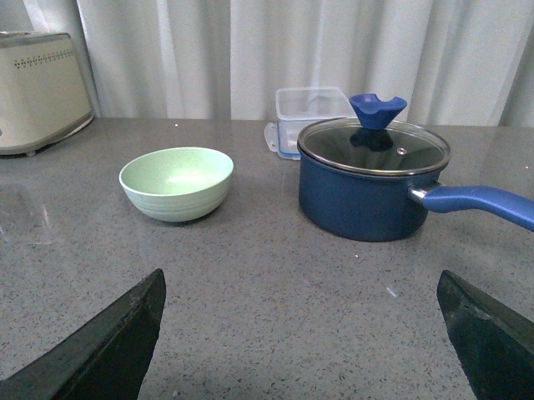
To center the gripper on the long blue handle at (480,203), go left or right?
right
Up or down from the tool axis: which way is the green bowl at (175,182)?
down
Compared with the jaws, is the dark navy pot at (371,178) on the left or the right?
right
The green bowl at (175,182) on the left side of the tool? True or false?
true
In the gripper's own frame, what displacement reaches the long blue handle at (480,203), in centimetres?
right 16.8 centimetres, down 6.7 centimetres and forward 16.2 centimetres
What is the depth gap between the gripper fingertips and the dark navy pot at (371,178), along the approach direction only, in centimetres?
21.5 centimetres
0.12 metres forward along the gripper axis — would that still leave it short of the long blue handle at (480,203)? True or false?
true
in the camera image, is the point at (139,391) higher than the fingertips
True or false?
false
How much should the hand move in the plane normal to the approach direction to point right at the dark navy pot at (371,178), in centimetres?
right 9.2 centimetres and down 7.0 centimetres
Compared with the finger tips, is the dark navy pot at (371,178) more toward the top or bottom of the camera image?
top
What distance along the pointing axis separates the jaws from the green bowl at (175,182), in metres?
0.335 metres
